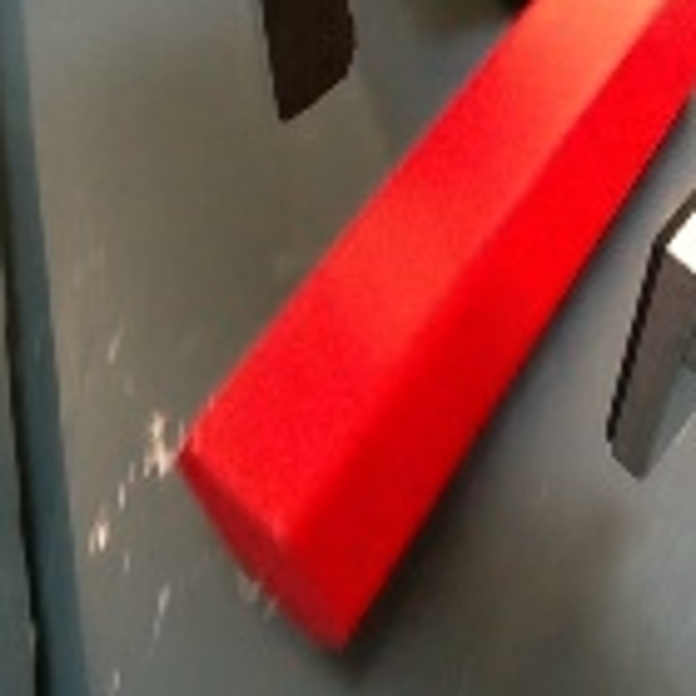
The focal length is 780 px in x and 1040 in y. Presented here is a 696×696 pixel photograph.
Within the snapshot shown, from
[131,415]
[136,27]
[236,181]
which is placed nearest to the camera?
[131,415]

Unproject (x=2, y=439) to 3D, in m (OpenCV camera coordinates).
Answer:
(-0.067, 0.014, 0.158)

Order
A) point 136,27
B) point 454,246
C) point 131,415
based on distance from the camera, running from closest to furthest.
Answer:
1. point 454,246
2. point 131,415
3. point 136,27

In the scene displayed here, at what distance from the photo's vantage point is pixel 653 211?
0.601 ft

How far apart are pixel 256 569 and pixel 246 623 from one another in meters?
0.011

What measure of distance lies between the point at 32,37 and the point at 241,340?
0.342 feet

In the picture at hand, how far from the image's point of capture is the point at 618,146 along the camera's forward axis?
158mm

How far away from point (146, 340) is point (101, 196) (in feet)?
0.122

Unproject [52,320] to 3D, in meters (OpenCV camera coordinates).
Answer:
(-0.067, -0.005, 0.185)

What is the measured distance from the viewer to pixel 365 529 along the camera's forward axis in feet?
0.418

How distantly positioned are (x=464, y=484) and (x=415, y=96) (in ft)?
0.283

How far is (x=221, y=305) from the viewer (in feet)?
0.599

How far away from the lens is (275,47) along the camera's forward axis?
15.9cm

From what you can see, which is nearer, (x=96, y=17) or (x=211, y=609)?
(x=211, y=609)

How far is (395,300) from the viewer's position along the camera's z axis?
0.134 m

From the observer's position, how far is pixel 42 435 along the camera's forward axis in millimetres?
172

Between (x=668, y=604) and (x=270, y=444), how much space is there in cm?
8.0

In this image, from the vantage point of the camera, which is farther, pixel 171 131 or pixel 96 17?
pixel 96 17

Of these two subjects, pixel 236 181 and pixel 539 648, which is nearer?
pixel 539 648

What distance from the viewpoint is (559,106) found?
150 mm

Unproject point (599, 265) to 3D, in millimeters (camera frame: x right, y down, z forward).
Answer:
(59, -14, 178)

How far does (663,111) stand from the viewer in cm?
16.8

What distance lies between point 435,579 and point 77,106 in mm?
137
